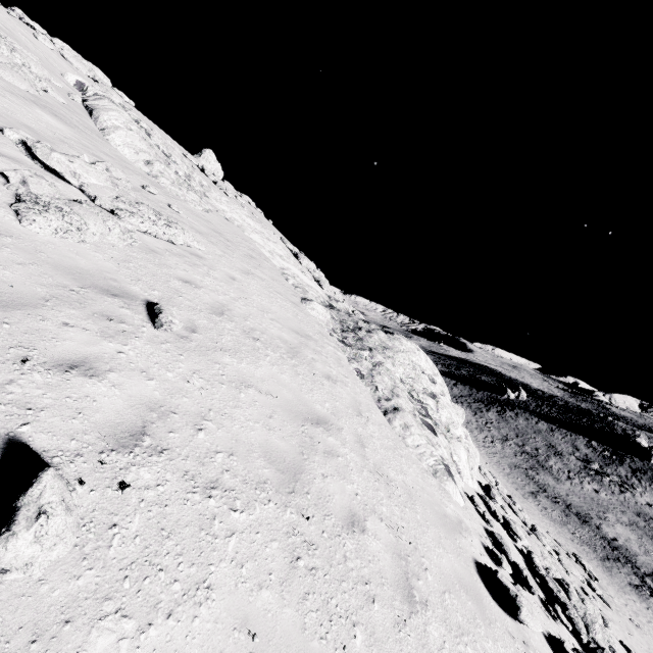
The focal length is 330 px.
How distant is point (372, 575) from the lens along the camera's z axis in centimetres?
431

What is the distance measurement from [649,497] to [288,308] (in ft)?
206

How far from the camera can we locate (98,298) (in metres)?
5.12

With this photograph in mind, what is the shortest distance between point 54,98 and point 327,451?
1660 centimetres

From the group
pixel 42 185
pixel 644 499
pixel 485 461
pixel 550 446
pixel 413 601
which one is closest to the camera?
pixel 413 601

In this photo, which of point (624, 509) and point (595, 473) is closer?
point (624, 509)

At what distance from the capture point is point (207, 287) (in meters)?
8.31

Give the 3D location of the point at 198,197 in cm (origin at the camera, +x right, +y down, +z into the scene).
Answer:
(-597, -602, 1522)

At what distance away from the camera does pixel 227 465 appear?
13.6 feet

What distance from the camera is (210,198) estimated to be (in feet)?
58.4

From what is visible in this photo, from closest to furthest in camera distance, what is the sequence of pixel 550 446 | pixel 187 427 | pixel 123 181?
pixel 187 427 < pixel 123 181 < pixel 550 446

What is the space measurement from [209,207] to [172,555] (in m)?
15.6

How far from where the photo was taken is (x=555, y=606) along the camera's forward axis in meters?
8.35

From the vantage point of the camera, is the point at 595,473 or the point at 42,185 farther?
the point at 595,473

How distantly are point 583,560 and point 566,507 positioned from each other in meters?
16.2

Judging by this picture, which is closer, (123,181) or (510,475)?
(123,181)

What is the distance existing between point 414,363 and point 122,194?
12013 mm

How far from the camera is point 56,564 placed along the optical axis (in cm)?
240

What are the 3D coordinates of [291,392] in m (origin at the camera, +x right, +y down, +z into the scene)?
(-0.73, 1.36, 6.75)

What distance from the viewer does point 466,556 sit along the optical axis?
6.79 meters

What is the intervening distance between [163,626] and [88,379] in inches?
104

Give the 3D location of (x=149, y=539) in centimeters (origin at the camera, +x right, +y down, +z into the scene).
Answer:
(-159, 191, 292)

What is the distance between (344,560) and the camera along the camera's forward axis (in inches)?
164
